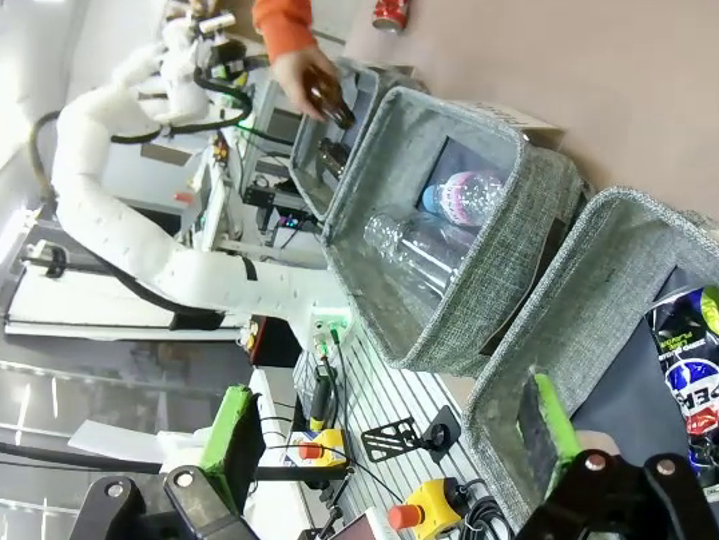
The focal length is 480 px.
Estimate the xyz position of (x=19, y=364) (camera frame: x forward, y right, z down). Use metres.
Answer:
(3.310, -2.852, 0.797)

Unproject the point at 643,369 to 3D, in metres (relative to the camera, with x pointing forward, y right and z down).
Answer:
(0.308, 0.208, 0.074)

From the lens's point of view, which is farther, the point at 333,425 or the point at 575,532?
the point at 333,425

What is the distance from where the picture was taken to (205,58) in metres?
1.008

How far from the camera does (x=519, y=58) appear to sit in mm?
478

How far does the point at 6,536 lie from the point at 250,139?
9.894 ft

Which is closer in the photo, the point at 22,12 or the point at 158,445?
the point at 158,445

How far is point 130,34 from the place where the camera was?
13.598ft

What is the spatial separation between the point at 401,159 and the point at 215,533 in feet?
1.859

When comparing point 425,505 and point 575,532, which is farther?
point 425,505

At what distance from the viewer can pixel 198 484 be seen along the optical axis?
0.349 ft

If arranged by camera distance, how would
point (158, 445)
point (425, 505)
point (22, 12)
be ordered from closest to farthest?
point (425, 505) < point (158, 445) < point (22, 12)

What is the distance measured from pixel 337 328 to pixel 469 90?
612 mm

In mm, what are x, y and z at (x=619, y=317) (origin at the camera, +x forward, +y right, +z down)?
(329, 196, 37)

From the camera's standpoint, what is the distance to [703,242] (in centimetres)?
21.4

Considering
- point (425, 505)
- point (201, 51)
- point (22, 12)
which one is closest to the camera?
point (425, 505)

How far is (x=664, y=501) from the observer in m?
0.085

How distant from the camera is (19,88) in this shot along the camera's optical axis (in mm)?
3379

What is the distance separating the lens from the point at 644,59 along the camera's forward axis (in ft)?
1.092

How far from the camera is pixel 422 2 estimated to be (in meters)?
0.685

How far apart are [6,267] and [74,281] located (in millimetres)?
1369

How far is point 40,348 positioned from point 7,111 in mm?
2091

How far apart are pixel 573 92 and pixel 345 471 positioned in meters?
0.703
